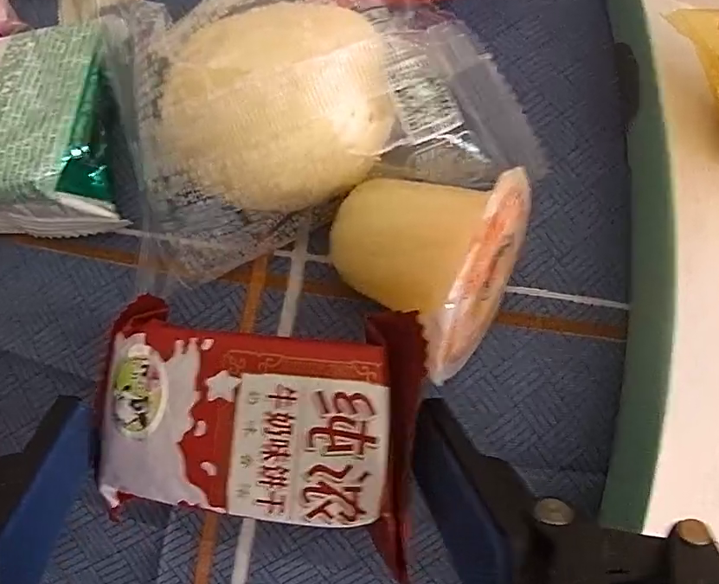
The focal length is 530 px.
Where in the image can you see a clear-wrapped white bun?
(279, 109)

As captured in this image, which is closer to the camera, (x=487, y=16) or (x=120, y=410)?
(x=120, y=410)

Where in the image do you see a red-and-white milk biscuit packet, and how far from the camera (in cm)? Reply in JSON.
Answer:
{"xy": [249, 420], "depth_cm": 9.9}

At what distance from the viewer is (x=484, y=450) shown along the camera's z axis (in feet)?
0.411

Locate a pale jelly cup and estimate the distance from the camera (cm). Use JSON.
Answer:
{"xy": [434, 247], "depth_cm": 10.0}

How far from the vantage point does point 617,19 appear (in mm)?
139

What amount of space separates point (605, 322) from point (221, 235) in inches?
4.03

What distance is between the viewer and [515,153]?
0.383 feet

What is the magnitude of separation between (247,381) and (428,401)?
3.6 cm

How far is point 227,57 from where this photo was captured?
0.105 m

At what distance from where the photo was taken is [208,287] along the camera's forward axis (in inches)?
5.24

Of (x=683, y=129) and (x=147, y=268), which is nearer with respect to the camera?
(x=683, y=129)

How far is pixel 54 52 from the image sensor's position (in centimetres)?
12.1

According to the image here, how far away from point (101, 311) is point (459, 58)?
4.43 inches

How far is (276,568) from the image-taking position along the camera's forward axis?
0.119m

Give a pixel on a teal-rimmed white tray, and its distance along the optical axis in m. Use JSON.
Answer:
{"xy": [617, 16], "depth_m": 0.140}

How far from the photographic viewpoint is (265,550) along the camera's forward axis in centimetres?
12.0

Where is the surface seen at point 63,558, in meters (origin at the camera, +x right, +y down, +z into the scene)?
(-0.077, 0.076, 0.117)

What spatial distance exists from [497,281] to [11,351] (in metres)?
0.131

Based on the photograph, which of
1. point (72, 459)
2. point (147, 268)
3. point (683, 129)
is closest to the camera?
point (72, 459)

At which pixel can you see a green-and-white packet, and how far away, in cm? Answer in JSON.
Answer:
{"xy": [24, 135], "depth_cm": 11.3}

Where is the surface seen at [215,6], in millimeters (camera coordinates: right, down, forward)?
(-33, -70, 113)
